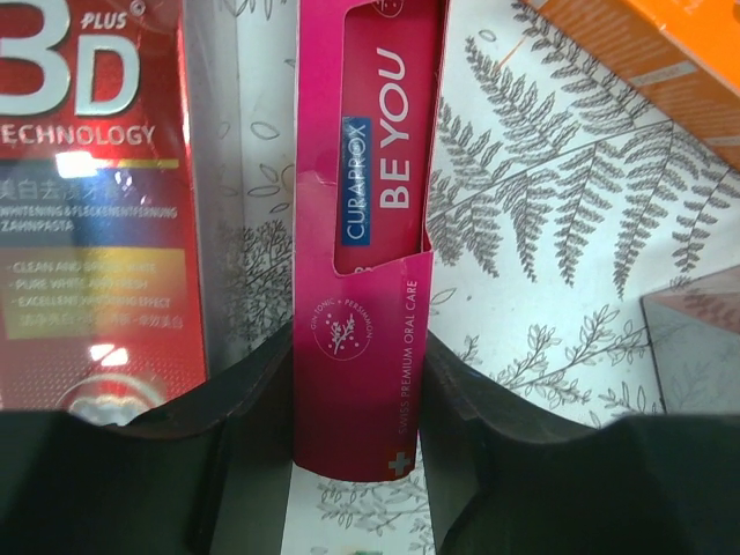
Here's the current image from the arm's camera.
depth diff the point at 510,183 - the point at 56,387:
2.7cm
depth diff the point at 419,537 - the point at 52,174:
6.7cm
depth diff the point at 108,147 - the point at 239,493:
3.4cm
distance from camera to the point at 171,404:
8.4cm
